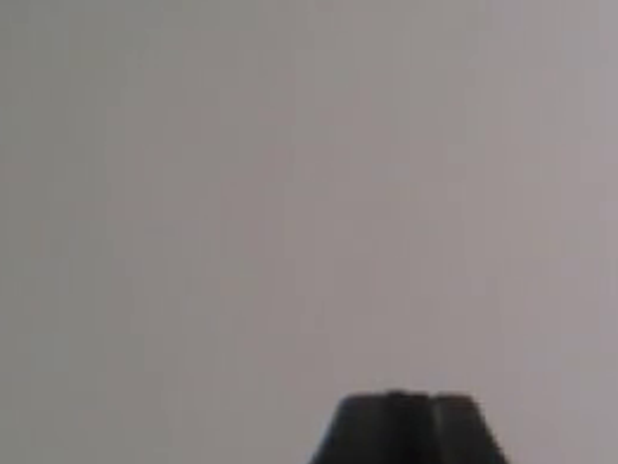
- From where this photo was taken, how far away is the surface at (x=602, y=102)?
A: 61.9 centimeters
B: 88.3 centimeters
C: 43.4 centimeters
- C
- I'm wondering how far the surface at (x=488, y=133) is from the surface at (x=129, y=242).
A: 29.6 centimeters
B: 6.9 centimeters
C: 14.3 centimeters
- C
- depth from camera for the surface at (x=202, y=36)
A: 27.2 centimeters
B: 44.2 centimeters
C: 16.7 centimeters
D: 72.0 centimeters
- B
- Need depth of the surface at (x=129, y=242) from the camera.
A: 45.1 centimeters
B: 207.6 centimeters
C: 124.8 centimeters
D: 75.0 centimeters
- A
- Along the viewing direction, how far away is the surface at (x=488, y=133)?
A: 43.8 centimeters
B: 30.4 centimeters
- A
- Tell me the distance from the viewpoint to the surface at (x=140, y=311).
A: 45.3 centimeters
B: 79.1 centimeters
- A
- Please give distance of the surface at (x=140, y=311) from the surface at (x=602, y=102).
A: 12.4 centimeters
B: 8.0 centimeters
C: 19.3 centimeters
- C
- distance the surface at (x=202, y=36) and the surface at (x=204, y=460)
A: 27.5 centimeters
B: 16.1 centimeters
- B
